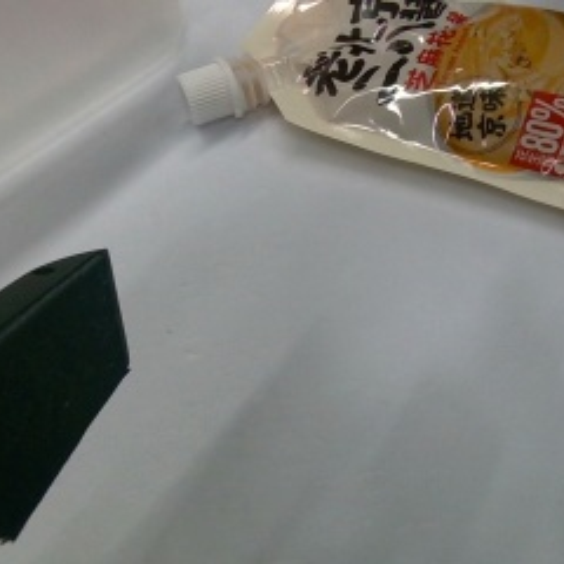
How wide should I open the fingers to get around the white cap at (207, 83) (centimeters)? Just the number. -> 1.7
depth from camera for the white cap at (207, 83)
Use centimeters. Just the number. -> 16.7
